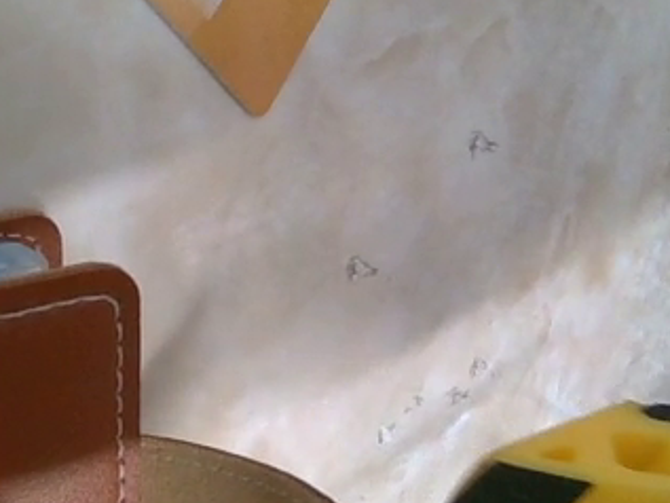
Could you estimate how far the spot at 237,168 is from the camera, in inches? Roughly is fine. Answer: 6in.
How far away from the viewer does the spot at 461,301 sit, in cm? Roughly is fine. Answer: 23cm.
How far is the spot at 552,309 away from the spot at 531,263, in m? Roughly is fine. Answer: 0.03m.
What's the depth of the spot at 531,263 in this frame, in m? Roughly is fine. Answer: 0.26m.
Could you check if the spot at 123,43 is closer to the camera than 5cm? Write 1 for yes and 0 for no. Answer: 0
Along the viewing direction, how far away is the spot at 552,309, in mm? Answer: 291mm.
